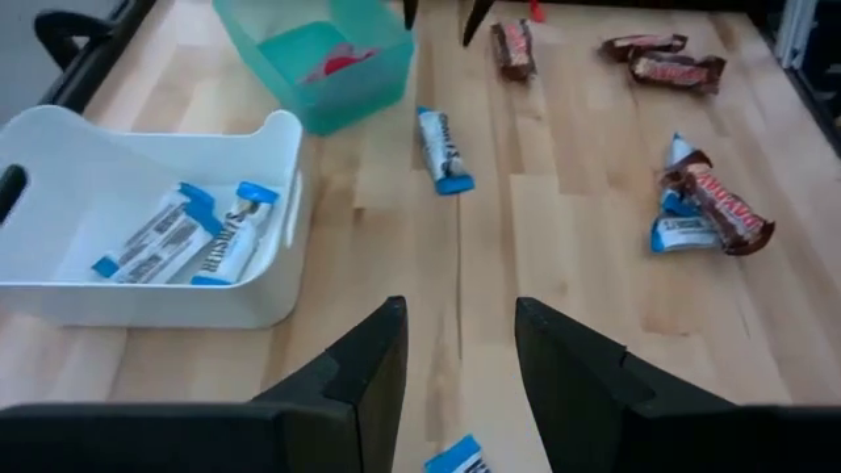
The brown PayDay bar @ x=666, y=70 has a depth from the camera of 43.3 cm.
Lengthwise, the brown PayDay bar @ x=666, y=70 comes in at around 9.3 cm.
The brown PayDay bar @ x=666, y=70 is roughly 3.1 cm across.
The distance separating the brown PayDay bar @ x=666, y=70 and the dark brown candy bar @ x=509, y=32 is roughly 16.7 cm.
